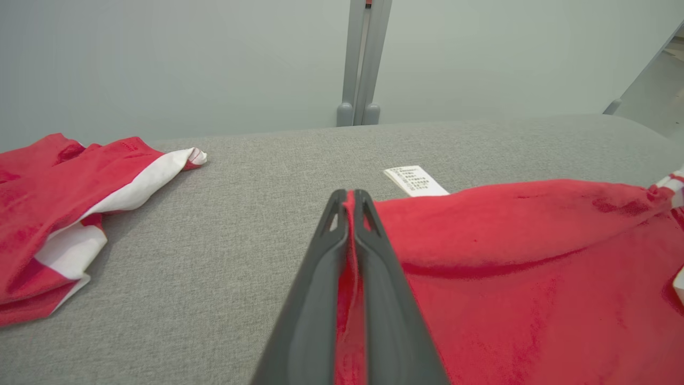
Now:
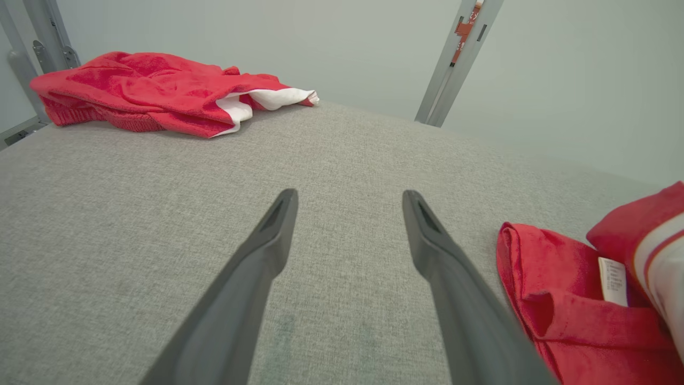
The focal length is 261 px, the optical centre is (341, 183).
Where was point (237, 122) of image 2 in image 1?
[79, 275]
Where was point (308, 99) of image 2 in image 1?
[189, 162]
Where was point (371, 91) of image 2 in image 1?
[281, 85]
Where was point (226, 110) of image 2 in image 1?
[55, 267]
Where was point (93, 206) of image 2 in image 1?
out of view
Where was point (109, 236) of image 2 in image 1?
out of view
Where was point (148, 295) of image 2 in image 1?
out of view
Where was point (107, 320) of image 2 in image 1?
out of view
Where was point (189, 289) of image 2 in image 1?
out of view
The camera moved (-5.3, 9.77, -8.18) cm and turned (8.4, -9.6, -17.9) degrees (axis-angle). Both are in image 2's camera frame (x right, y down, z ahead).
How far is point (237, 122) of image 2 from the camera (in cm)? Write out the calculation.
Match in image 1: (79, 275)
Lens distortion: too large to triangulate
Depth ≈ 26.7 cm
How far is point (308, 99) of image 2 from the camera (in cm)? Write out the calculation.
Match in image 1: (189, 162)
Lens distortion: small
Corrected for the turn = (189, 162) rotated by (-8.4, 9.6, 17.9) degrees = (250, 165)
Parallax in y = 165 − 99 = 66 px
Pixels from centre = 165 − 183 = -18 px
Depth = (focal length × move down − pixels from centre × move ahead) / parallax = (261 × 9.77 − (-18) × (-8.18)) / 66 = (2549.97 − 147.24) / 66 = 2402.73 / 66 = 36.4 cm
